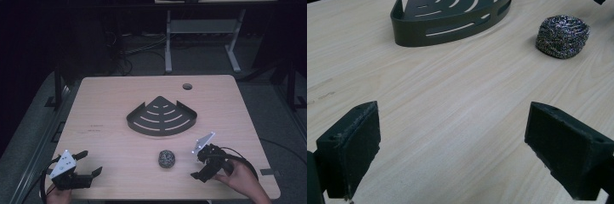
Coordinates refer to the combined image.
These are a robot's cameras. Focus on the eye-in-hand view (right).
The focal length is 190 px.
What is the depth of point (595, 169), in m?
0.07
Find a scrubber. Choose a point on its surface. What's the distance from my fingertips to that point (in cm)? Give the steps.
Where the fingertips would meet: at (452, 112), depth ≈ 11.4 cm
Scrubber: at (562, 35), depth ≈ 23.9 cm
Forward = object depth − fingertip depth = 23.9 − 11.4 = 12.5 cm
Right of the fingertips ≈ 15.1 cm
Down from the fingertips ≈ -8.9 cm
Straight-line distance = √(forward² + right² + down²) = √(12.5² + 15.1² + (-8.9)²) = 21.5 cm
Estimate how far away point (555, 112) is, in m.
0.08
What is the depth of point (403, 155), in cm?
16.8
